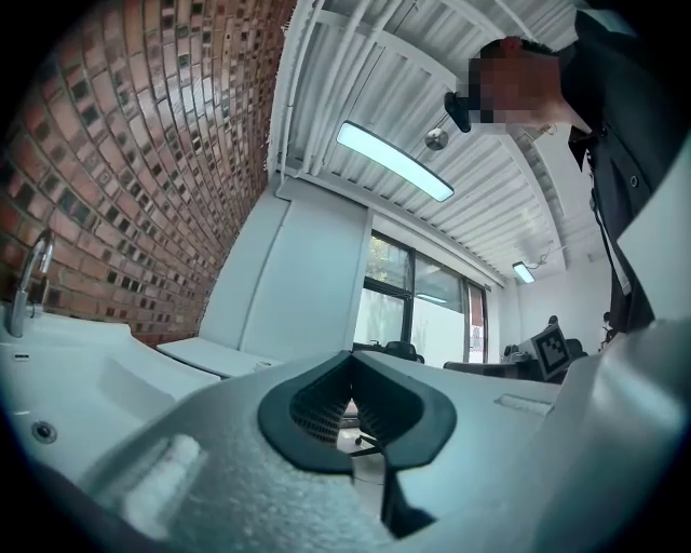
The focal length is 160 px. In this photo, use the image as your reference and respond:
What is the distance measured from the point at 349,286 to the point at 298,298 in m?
0.540

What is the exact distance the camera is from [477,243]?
249.0 cm

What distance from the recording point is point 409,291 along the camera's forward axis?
235.3 centimetres

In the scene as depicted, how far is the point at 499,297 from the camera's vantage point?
310.8cm

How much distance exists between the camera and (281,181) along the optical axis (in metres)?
1.673

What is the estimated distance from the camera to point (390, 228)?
233.1 centimetres

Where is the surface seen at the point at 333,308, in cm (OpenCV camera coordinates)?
(-13.9, 36.3, 158.0)

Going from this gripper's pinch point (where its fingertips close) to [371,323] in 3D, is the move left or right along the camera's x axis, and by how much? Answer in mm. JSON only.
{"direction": "right", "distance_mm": 313}

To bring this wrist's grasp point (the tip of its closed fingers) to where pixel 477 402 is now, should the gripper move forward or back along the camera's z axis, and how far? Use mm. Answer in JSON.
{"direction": "back", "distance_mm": 66}

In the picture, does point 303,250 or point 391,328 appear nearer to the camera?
point 303,250

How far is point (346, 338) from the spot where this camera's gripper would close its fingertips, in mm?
1521

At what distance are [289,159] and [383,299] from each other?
7.313 feet

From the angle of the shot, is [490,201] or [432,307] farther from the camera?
[432,307]

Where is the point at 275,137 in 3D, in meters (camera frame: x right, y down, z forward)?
(-0.695, -1.308, 1.256)

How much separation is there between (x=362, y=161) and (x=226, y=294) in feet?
6.599

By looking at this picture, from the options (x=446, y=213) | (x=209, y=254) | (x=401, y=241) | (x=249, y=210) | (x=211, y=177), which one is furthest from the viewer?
(x=401, y=241)

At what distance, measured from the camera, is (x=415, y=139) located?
1.345 meters

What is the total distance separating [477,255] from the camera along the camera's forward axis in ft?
9.157

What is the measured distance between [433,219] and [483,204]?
765mm

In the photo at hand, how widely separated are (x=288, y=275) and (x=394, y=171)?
1.383m

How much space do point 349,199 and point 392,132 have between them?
977 millimetres

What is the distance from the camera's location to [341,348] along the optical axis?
4.894 feet

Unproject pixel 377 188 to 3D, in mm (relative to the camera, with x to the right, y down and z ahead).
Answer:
(406, -1121, 2045)

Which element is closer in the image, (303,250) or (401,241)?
(303,250)

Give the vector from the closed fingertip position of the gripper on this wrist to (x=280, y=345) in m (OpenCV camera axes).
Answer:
(-0.592, 0.589, 1.187)

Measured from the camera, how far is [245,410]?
43mm

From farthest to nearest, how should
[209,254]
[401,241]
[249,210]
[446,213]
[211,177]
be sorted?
[401,241] → [446,213] → [249,210] → [209,254] → [211,177]
